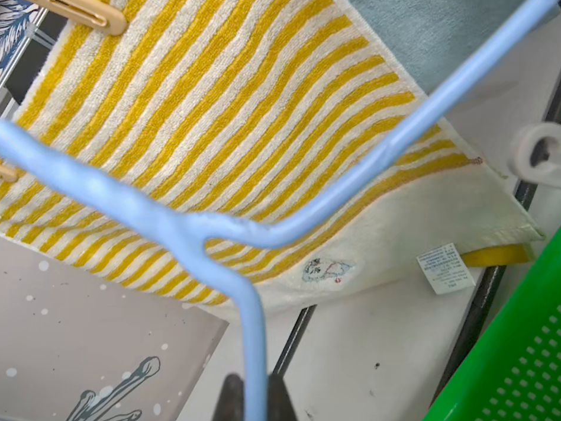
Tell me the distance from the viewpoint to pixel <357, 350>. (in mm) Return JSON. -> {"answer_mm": 451}
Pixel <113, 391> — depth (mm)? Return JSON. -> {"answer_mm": 638}
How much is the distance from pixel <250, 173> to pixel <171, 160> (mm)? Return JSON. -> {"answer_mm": 56}
